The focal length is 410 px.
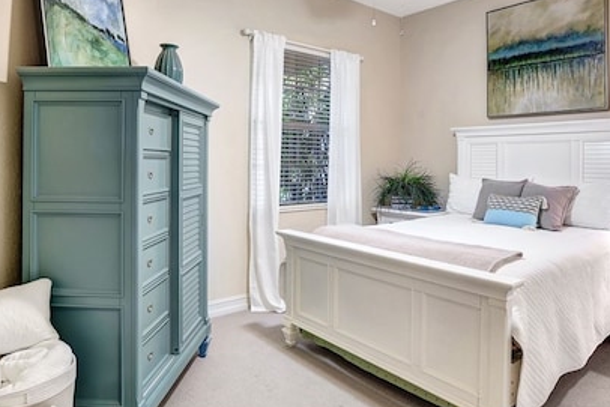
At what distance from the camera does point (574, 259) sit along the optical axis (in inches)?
84.4

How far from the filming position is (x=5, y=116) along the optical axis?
178cm

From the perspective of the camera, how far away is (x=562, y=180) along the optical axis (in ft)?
10.8

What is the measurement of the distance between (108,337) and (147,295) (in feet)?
0.71

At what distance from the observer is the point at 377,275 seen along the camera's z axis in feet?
7.39

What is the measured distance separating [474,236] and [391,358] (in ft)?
3.34

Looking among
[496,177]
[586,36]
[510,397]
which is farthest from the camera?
[496,177]

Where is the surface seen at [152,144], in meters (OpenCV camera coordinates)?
(-0.69, -0.27, 1.88)

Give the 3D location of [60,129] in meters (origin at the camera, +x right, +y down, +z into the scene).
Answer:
(-1.00, -0.31, 1.72)

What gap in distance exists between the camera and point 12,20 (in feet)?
5.91

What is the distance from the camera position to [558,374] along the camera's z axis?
1.93 meters

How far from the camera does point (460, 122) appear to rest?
4.11 m

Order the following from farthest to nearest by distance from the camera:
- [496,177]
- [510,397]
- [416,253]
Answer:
[496,177] > [416,253] > [510,397]

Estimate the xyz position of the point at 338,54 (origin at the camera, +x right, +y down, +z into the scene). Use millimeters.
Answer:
(347, -1492, 3925)

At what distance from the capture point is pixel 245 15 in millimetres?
3373

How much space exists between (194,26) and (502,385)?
10.1ft

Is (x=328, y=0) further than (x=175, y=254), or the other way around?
(x=328, y=0)

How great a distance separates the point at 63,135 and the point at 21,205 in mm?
403

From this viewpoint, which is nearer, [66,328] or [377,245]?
[66,328]

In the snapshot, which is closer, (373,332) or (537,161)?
(373,332)

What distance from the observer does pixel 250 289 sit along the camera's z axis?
3574mm

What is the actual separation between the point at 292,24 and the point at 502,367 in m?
3.18

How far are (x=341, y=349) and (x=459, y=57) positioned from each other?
317 centimetres
